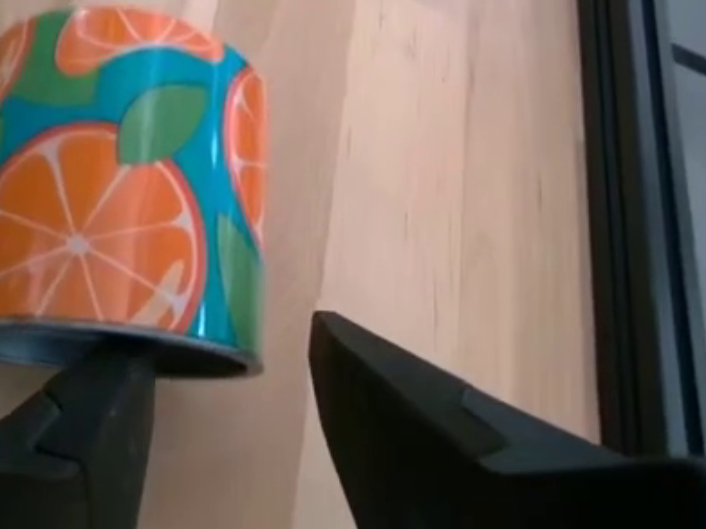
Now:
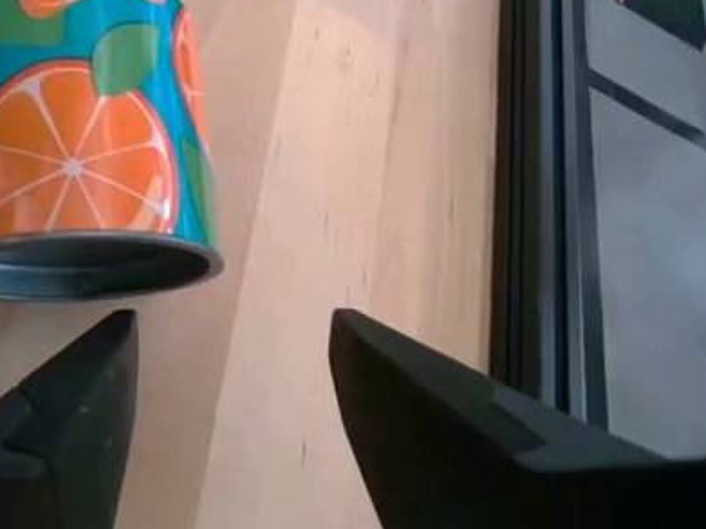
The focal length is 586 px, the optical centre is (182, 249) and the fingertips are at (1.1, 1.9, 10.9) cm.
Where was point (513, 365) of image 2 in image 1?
[626, 364]
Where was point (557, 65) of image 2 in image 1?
[650, 35]
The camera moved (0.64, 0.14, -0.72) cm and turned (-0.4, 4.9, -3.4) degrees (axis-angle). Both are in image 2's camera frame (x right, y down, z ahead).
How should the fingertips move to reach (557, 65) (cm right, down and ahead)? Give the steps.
Same point in image 1: (650, 35)
Lens distortion: small
Corrected for the turn = (650, 35) rotated by (0.4, -4.9, 3.4) degrees = (585, 69)
Parallax in x = 585 − 557 = 28 px
Pixels from centre = 585 − 182 = 403 px
Depth = (focal length × move right − pixels from centre × move ahead) ÷ parallax = (586 × 0.64 − 403 × (-0.72)) ÷ 28 = (375.04 − (-290.16)) ÷ 28 = 665.2 ÷ 28 = 23.8 cm
Right of the camera ≈ 15.4 cm
Down from the camera ≈ -7.6 cm
From the fingertips = (right, down, depth) − fingertips = (15.4, -7.6, 23.8) − (1.1, 1.9, 10.9) = (14.3, -9.5, 12.9) cm
Between the fingers? no
